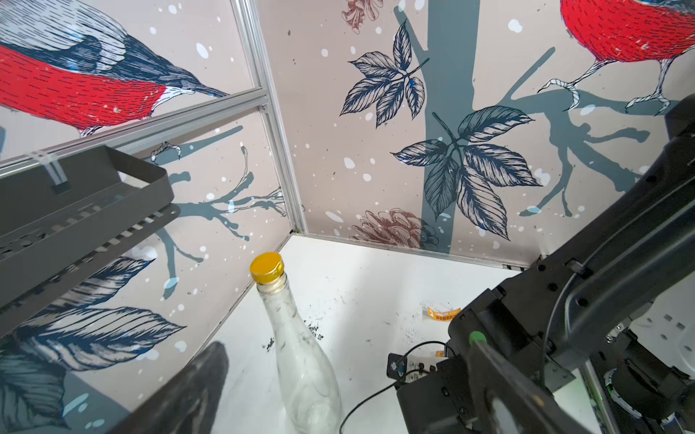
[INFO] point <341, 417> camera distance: 39.2 centimeters
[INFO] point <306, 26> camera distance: 53.2 centimeters
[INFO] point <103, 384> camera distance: 40.2 centimeters
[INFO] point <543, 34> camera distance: 40.5 centimeters
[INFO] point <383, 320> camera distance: 53.9 centimeters
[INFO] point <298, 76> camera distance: 60.2 centimeters
